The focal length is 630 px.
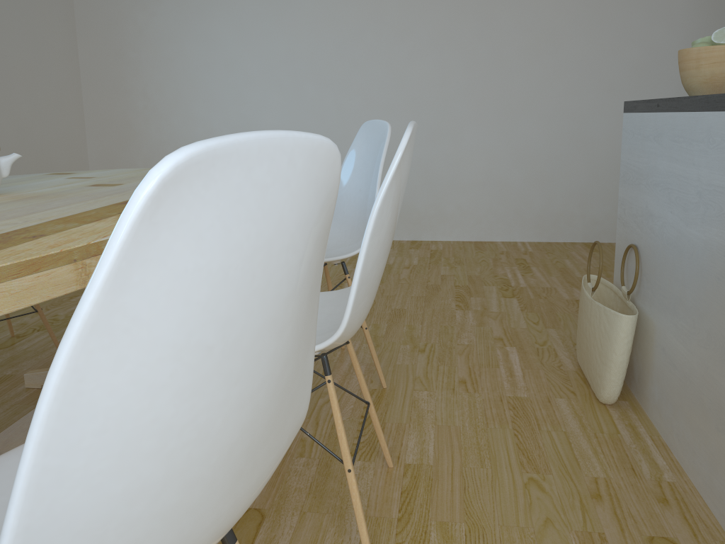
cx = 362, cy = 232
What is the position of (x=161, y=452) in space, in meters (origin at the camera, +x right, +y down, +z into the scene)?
(-0.16, 0.18, 0.50)

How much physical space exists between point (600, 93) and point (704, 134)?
9.82 ft

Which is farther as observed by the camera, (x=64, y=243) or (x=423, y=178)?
(x=423, y=178)

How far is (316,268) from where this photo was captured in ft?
2.17

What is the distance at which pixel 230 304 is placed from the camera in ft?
1.67

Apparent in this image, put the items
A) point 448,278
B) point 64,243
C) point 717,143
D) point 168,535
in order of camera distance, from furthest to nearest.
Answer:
point 448,278
point 717,143
point 64,243
point 168,535

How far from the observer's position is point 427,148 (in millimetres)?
4525

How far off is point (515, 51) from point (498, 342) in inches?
98.7

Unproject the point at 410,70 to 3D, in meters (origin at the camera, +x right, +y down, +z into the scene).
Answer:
(0.34, -1.15, 4.44)

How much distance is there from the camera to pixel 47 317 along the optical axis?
2963mm

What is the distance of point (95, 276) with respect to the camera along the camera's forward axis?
1.34 ft

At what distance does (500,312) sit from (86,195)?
6.46 ft

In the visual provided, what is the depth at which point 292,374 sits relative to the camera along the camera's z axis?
2.24 ft

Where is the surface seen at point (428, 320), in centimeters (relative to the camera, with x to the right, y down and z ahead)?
(30, 40, 284)

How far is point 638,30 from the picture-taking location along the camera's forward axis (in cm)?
420

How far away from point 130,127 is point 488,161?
271 centimetres

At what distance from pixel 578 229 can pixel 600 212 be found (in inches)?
7.4

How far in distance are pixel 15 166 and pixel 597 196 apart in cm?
393

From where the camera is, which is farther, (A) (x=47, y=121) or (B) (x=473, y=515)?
(A) (x=47, y=121)

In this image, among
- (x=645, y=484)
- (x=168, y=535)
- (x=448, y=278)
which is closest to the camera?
(x=168, y=535)

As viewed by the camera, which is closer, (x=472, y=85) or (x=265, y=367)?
(x=265, y=367)

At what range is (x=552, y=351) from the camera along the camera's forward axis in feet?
8.01

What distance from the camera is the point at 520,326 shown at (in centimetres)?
273
